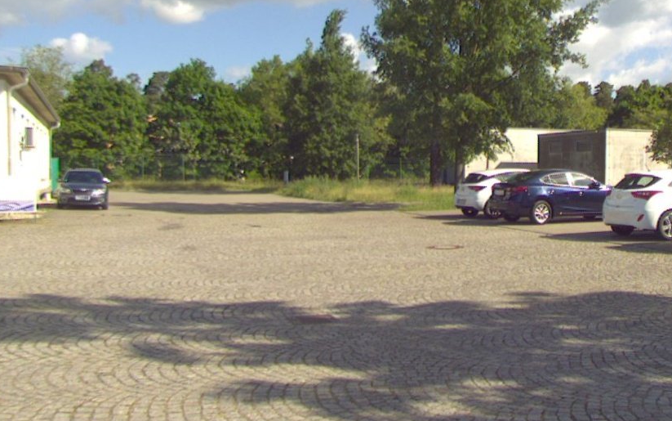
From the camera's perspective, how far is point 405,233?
1959 cm

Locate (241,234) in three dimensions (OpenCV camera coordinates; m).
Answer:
(-2.21, 0.55, 19.77)

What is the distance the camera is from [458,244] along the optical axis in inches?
662

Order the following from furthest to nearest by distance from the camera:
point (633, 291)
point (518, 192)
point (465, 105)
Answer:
point (465, 105)
point (518, 192)
point (633, 291)

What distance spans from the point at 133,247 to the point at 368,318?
9.15 meters

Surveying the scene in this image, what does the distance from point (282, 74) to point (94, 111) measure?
1699 cm

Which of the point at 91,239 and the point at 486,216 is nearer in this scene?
the point at 91,239

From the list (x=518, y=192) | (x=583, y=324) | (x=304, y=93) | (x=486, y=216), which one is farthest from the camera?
(x=304, y=93)

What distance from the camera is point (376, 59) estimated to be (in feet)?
98.7

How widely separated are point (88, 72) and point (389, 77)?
168 ft

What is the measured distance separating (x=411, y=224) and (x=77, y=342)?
14.9 m

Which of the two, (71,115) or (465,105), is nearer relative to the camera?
(465,105)

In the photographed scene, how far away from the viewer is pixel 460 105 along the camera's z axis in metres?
27.3

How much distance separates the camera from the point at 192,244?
17.9 m

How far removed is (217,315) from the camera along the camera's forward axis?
31.9ft

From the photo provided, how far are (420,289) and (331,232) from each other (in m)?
9.11

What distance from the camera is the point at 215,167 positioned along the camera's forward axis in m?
75.2

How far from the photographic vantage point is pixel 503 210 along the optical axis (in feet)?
71.2

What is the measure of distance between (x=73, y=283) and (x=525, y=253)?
7.70 meters

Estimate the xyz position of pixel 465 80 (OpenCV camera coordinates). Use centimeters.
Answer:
(443, -426, 2720)

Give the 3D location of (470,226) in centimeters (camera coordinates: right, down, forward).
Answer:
(355, 41, 2097)

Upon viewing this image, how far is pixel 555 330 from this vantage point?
8.25m

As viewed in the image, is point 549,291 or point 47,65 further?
point 47,65
